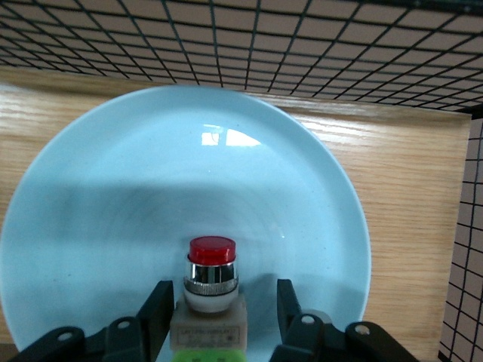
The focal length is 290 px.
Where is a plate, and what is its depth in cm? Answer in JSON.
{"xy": [152, 188], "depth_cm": 16.6}
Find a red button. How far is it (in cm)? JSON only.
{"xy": [211, 283], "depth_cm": 14.5}
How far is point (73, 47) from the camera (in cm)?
13.2
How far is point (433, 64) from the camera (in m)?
0.12
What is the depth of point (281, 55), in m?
0.12
